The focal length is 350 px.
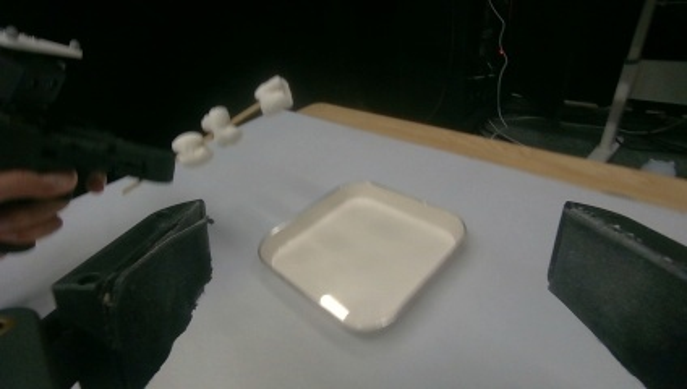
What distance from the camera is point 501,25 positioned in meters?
1.693

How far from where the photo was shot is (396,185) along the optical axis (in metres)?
0.412

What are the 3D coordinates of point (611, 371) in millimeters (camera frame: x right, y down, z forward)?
(163, 108, 212)

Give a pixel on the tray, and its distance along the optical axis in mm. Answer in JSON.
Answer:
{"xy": [438, 213], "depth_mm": 335}

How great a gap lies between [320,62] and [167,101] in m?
0.661

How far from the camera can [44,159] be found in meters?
0.236

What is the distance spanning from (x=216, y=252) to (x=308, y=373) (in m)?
0.171

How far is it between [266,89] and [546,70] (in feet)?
5.589

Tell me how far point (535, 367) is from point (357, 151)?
0.341m

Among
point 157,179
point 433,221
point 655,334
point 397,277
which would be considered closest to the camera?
point 655,334

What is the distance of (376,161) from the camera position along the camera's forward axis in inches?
18.41

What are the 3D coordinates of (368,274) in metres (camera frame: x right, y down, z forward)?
(0.022, 0.069, 0.302)

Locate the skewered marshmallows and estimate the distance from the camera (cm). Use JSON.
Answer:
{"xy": [219, 122], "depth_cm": 26.1}

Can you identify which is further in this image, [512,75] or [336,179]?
[512,75]

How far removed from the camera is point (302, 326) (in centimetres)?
27.1

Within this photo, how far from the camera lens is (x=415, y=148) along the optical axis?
48.4 centimetres

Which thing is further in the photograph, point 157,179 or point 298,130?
point 298,130

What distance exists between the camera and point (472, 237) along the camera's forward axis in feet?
1.063

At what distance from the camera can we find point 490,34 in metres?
1.677
